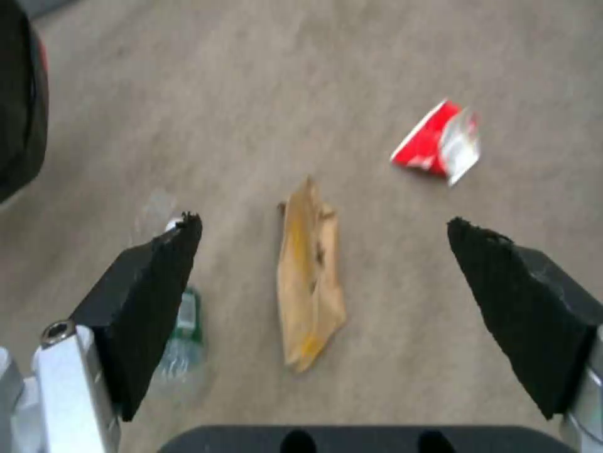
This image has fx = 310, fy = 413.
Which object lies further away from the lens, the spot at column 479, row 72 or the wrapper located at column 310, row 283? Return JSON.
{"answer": "spot at column 479, row 72"}
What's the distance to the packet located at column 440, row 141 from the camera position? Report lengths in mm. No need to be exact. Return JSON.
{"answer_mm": 499}
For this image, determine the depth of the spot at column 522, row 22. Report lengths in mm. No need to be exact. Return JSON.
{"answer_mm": 680}
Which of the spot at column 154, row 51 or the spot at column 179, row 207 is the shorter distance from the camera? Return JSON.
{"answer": "spot at column 179, row 207"}
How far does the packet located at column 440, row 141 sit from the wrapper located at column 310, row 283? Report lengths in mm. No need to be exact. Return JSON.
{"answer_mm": 296}
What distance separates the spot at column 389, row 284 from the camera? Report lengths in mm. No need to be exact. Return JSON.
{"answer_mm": 421}
